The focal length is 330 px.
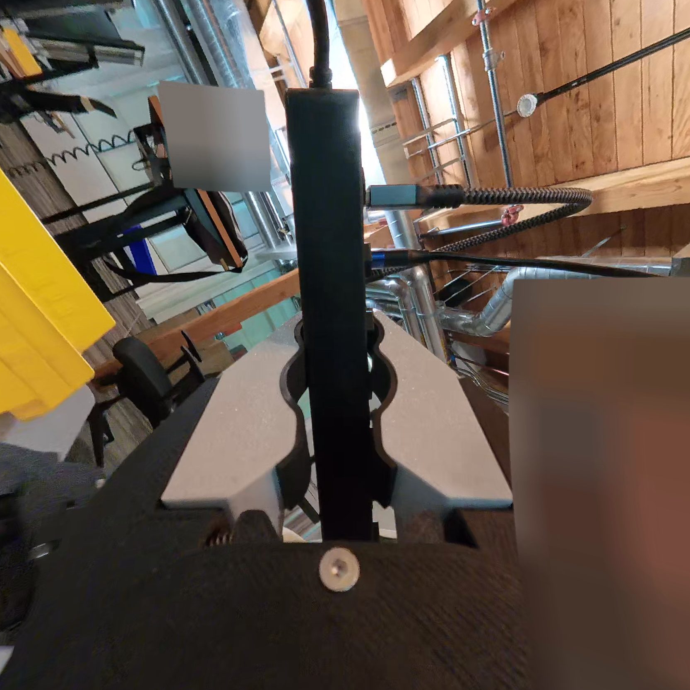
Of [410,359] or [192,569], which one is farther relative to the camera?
[410,359]

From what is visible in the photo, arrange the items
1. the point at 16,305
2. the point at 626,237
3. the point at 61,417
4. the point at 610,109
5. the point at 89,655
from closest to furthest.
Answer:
the point at 89,655 → the point at 16,305 → the point at 61,417 → the point at 610,109 → the point at 626,237

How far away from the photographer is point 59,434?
410 mm

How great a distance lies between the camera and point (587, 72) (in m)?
1.943

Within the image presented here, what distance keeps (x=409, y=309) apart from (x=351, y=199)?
3042 mm

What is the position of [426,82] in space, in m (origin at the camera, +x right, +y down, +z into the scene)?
(0.701, -2.249, 2.828)

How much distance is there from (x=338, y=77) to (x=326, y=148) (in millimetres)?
3064

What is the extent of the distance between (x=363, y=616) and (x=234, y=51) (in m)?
5.617

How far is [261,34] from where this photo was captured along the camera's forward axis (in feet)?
13.163

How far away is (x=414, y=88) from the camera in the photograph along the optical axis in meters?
2.874

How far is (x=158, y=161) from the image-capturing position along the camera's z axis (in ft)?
5.288

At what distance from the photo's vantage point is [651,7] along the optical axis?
1.615 meters

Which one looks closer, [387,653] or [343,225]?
[387,653]

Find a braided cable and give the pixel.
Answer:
[507, 195]

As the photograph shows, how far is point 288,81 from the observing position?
4460mm

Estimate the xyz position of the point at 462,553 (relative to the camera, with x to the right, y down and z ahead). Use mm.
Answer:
(18, 33, 53)

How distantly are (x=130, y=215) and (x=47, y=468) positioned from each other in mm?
1663

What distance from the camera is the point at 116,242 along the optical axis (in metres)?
2.300

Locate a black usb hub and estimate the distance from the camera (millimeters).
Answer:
(328, 246), 96 millimeters

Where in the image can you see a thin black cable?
[484,260]
